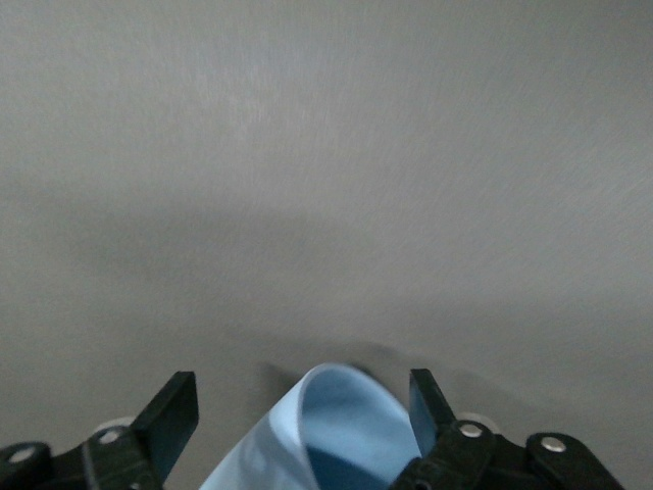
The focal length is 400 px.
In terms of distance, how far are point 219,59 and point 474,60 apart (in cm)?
11.6

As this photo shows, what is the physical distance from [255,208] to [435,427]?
0.122 m

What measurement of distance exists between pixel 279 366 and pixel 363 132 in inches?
4.65

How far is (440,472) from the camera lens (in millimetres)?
84

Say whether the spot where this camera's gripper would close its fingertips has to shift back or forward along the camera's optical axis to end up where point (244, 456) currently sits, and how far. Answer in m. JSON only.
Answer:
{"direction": "back", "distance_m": 0.020}

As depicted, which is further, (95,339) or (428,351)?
(95,339)

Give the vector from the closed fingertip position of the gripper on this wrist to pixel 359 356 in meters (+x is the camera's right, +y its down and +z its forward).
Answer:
(0.024, -0.012, 0.020)

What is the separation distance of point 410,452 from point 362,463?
23 millimetres

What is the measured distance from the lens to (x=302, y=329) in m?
0.189

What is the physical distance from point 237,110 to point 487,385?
169mm

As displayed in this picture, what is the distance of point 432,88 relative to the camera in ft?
0.548

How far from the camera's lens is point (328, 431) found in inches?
7.20

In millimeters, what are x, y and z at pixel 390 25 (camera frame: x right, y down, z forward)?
(26, -96, 169)

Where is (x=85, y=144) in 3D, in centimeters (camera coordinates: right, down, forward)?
(-13.0, -5.6, 20.9)

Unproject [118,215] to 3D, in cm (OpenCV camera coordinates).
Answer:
(-11.1, -1.8, 20.8)

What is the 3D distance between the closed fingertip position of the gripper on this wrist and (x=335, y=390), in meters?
0.019

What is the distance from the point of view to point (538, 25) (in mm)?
156

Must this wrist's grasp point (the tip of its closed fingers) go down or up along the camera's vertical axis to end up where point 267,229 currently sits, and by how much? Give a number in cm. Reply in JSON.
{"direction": "up", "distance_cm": 7.2}

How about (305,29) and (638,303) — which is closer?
(638,303)

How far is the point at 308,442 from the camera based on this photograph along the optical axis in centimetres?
18.4

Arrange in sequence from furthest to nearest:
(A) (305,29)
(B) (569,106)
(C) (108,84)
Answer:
(C) (108,84), (A) (305,29), (B) (569,106)

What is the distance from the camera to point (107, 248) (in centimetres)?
21.1

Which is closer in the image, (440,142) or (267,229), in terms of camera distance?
(440,142)

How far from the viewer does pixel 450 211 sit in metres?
0.170

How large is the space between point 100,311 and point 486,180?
208mm

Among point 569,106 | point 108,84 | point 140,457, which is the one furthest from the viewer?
point 108,84

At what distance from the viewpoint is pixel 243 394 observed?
0.200m
